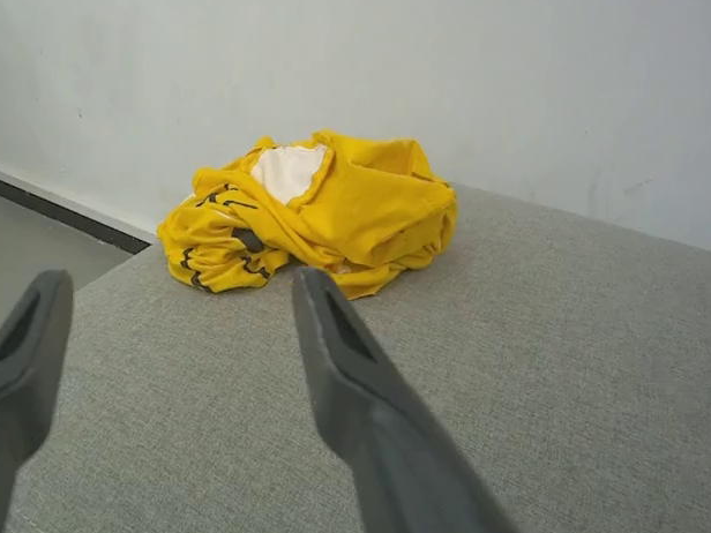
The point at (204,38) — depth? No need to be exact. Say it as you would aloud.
thirty-two inches
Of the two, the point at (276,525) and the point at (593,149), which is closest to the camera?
the point at (276,525)
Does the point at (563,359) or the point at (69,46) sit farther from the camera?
the point at (69,46)
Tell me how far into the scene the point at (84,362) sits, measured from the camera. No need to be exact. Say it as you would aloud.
thirteen inches
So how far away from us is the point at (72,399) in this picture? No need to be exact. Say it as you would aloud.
twelve inches
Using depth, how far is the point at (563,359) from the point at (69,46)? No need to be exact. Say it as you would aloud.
thirty-eight inches
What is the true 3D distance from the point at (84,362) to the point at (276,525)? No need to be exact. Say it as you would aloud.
six inches
